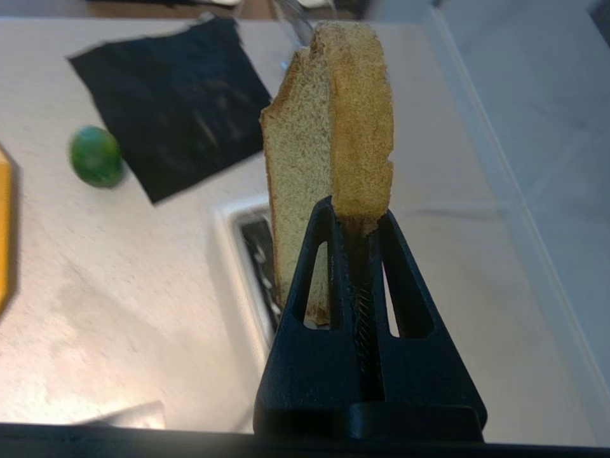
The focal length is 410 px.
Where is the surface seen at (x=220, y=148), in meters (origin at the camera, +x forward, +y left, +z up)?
(0.612, 0.127, 0.120)

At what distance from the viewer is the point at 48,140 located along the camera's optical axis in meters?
0.564

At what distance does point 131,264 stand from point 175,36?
393mm

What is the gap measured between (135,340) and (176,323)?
0.050 metres

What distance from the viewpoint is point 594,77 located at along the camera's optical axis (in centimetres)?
52.8

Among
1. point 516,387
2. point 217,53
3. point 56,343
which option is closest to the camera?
point 56,343

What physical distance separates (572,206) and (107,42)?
29.28 inches

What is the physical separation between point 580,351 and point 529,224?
0.650 ft

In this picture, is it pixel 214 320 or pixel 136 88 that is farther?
pixel 136 88

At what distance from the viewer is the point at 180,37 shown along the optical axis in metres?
0.677

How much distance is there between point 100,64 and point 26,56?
10.0 cm

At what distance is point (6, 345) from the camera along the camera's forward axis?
18.24 inches

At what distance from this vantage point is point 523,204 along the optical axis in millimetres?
650

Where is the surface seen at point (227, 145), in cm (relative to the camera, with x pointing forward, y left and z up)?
(61.7, 11.6, 12.5)

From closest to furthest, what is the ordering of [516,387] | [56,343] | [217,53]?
1. [56,343]
2. [516,387]
3. [217,53]

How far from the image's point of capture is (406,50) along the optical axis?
2.470ft

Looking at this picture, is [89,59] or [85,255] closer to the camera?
[85,255]

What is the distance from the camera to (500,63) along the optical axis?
67.2 cm

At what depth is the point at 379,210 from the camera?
0.108 metres

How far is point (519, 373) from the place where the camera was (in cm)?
55.9

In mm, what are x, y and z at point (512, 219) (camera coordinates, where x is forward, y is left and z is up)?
(656, -334, 16)

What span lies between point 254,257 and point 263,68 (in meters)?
0.408
